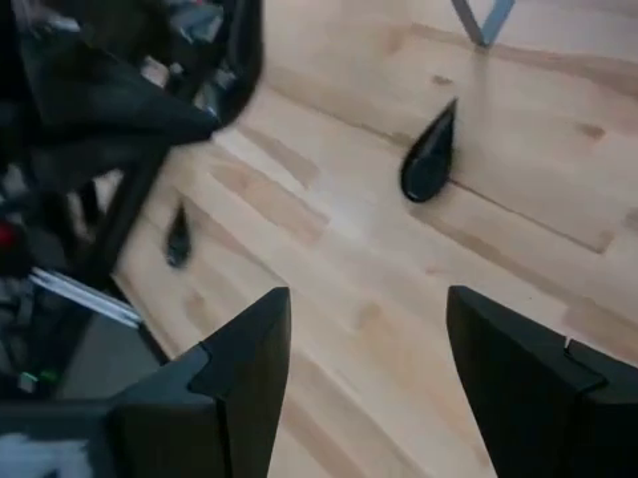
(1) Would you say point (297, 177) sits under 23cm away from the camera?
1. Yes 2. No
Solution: 2. No
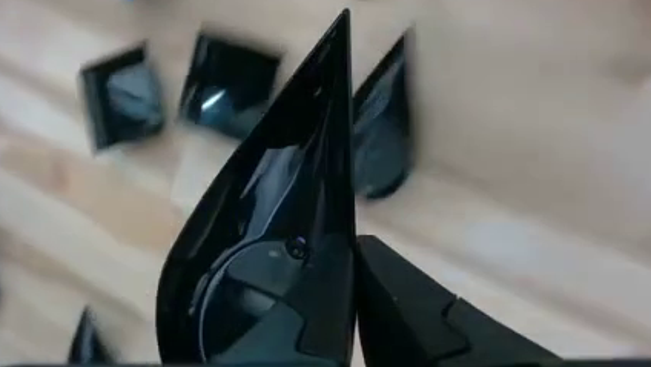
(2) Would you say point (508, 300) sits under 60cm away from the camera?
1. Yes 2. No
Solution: 1. Yes
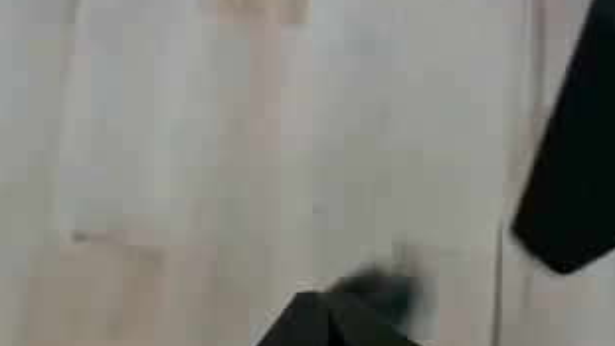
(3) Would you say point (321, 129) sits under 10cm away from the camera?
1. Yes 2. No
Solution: 2. No
